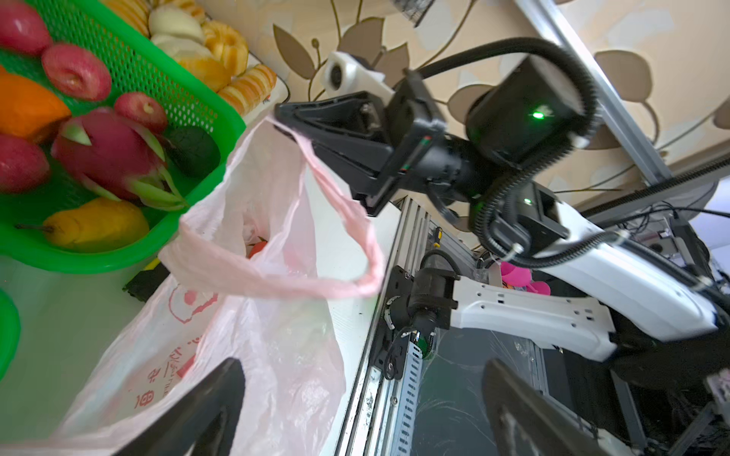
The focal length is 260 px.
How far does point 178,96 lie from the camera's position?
14.29 inches

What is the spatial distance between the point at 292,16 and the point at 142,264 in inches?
19.00

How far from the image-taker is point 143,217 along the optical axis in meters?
0.299

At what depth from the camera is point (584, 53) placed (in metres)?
0.387

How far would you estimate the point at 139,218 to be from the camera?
0.957 feet

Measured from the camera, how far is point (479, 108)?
214 mm

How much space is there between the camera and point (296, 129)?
16.9 cm

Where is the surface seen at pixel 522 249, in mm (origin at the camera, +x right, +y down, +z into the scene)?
(147, 19, 237)

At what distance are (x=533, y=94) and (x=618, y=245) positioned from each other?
7.11 inches

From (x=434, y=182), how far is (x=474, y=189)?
0.043 m

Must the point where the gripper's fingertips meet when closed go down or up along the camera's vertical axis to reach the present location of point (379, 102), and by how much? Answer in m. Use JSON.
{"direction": "up", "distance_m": 0.144}

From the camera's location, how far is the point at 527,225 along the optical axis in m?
0.233

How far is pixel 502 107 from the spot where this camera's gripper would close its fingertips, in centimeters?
20.0

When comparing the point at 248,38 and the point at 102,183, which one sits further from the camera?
the point at 248,38

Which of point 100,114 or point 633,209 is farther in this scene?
point 633,209

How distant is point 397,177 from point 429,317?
258 mm

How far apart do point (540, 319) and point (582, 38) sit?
0.401 m

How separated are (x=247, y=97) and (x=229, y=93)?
35 millimetres

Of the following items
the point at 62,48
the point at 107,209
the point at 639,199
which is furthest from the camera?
the point at 639,199

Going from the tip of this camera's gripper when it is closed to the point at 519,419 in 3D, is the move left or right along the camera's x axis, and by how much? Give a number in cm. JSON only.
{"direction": "right", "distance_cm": 4.5}

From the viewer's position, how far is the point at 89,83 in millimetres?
324

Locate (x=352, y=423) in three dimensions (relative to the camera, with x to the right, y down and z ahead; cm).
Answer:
(-1.8, 27.6, 38.3)

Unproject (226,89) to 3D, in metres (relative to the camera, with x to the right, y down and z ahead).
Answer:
(-0.248, -0.233, 0.457)

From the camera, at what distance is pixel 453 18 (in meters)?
0.422

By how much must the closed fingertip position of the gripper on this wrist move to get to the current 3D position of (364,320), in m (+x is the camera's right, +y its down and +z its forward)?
(0.001, 0.108, 0.372)

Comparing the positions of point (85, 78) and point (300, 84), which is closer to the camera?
point (85, 78)

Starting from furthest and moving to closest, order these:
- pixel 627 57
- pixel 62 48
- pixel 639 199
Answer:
pixel 639 199 → pixel 627 57 → pixel 62 48
